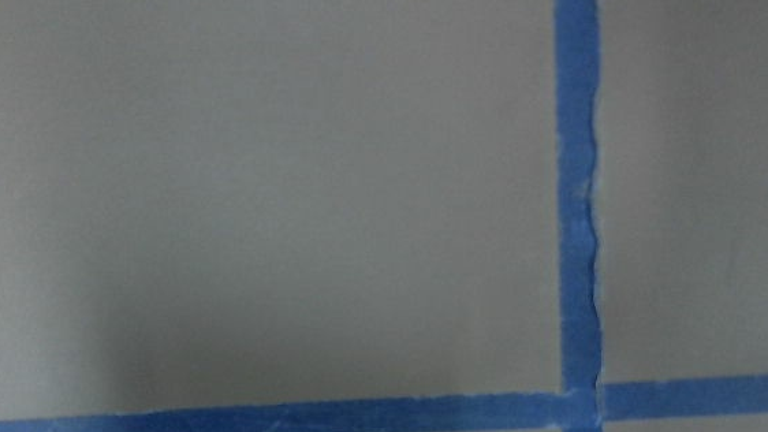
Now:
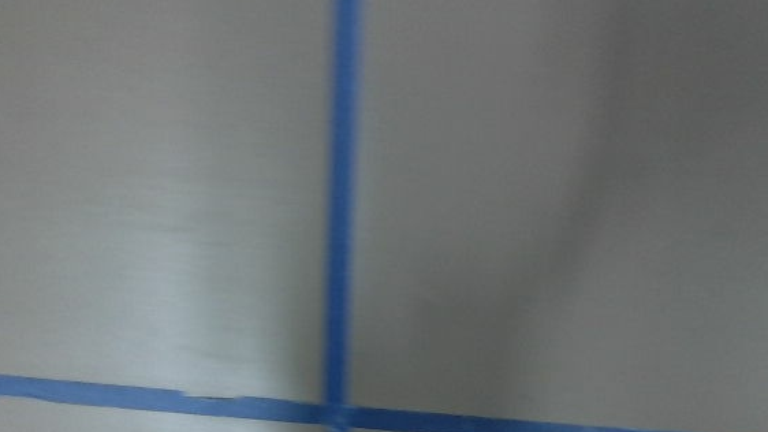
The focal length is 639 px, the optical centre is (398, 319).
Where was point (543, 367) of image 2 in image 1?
out of view
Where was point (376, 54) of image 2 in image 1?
out of view
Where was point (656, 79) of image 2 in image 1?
out of view
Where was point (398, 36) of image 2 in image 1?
out of view
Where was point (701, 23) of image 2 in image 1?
out of view
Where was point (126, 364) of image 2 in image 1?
out of view
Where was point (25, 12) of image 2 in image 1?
out of view
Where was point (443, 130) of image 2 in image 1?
out of view
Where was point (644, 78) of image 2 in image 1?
out of view
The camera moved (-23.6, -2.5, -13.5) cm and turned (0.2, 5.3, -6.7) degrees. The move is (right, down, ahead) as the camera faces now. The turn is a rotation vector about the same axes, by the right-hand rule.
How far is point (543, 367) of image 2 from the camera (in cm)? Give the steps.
Same point in image 1: out of view, so can't triangulate
Estimated depth ≈ 27.7 cm
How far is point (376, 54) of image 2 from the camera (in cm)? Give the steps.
Same point in image 1: out of view, so can't triangulate
Estimated depth ≈ 23.8 cm
